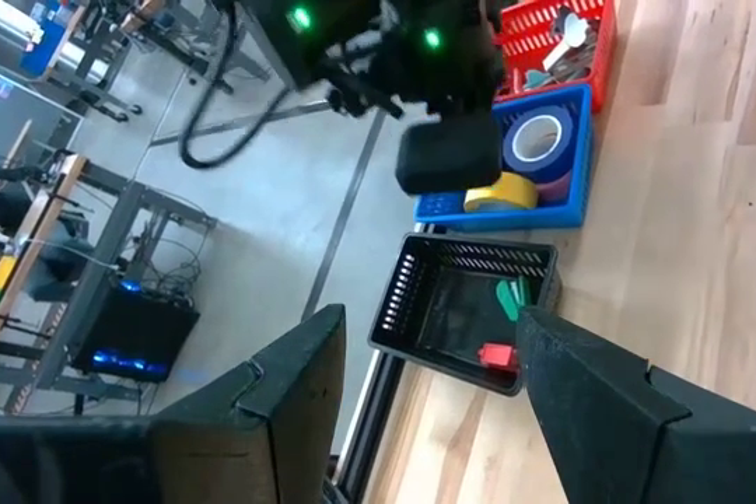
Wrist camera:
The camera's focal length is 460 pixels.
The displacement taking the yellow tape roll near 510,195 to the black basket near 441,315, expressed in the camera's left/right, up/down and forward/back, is 4.9 cm left, 10.6 cm down and 6.7 cm forward.
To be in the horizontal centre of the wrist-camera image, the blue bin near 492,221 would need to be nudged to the left.
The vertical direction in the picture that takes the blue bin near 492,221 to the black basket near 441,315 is down.
